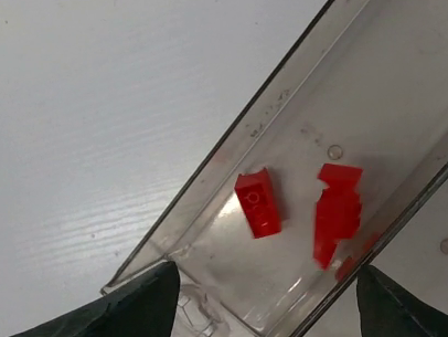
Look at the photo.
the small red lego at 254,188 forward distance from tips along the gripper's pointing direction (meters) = 0.075
